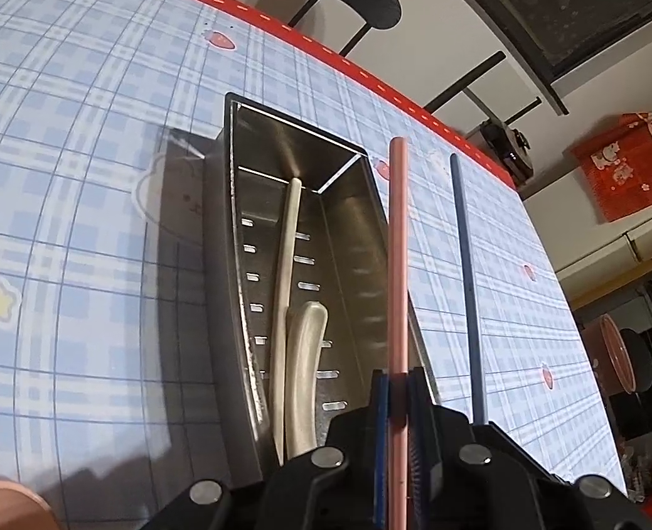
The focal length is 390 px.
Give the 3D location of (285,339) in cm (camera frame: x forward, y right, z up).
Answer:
(17.2, -1.9, -3.3)

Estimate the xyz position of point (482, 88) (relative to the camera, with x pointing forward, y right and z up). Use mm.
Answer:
(1310, 582, 701)

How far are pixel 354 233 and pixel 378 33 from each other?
1125mm

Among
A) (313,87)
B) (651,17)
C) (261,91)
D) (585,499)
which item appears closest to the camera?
(585,499)

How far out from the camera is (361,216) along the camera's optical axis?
218 millimetres

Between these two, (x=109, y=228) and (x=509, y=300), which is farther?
(x=509, y=300)

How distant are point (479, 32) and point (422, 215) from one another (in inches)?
45.14

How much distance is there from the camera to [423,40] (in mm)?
1108

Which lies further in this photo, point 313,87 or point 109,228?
point 313,87

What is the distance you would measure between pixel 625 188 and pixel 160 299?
73.71 inches

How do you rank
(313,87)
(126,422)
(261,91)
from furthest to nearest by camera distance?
1. (313,87)
2. (261,91)
3. (126,422)

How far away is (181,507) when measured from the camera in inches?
2.42

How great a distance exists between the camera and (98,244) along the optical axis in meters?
0.142

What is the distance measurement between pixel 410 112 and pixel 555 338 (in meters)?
0.339

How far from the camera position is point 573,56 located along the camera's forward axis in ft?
4.224

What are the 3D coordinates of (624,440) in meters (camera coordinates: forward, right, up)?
(2.375, 2.550, -1.542)

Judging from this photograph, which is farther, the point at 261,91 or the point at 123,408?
the point at 261,91

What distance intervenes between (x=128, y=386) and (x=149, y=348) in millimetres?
18

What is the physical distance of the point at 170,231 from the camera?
6.63 inches

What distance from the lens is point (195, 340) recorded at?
0.151 meters

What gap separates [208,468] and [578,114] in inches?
77.35

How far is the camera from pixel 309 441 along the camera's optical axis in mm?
152

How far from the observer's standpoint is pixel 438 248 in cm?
31.9
